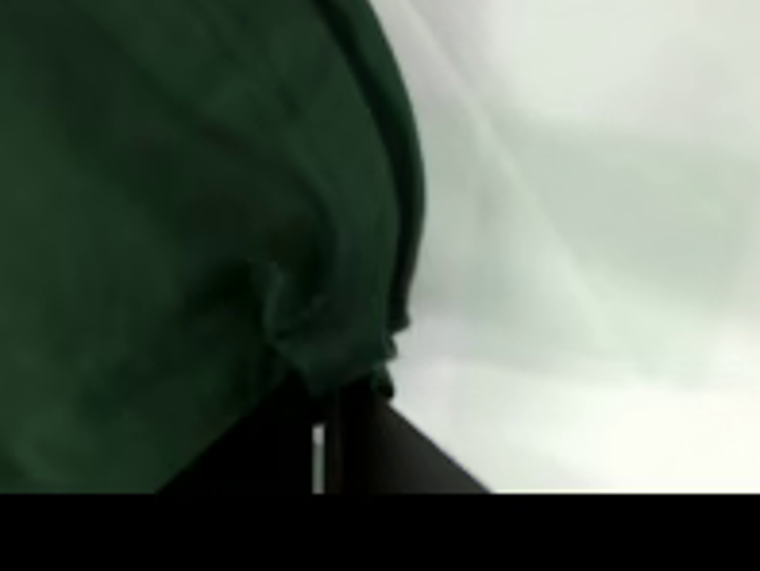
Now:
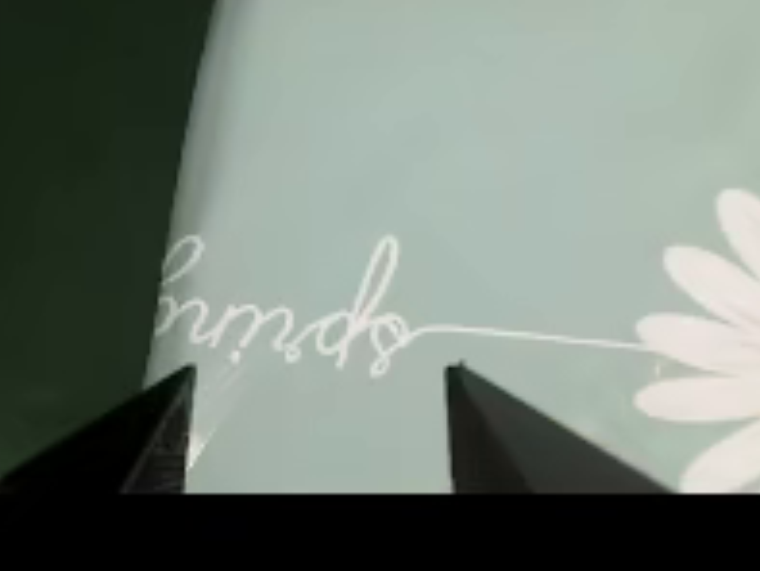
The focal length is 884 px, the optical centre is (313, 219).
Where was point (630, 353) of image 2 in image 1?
out of view
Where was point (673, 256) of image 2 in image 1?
out of view
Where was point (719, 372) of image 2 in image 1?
out of view
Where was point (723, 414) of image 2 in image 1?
out of view
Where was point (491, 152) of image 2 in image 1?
out of view
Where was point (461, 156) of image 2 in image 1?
out of view
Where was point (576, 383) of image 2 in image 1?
out of view
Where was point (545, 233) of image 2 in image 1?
out of view
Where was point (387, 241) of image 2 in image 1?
out of view
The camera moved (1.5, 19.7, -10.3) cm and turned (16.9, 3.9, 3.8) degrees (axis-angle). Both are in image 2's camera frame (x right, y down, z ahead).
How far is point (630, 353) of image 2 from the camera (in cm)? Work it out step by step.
In image 1: out of view, so can't triangulate
Depth: about 24.9 cm
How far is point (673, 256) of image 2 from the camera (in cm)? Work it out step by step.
In image 1: out of view, so can't triangulate
Depth: about 23.9 cm
